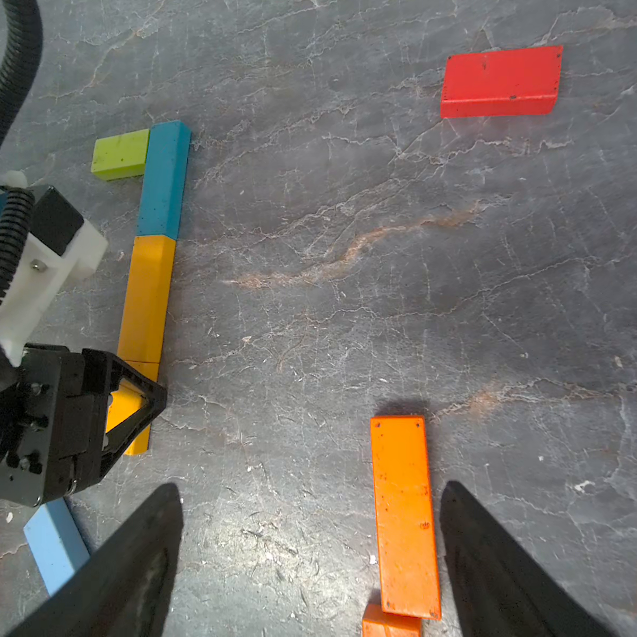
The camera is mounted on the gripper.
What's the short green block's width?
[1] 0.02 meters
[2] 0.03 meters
2

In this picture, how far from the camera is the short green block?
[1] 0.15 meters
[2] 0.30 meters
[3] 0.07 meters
2

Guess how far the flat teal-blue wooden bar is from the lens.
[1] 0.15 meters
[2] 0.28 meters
2

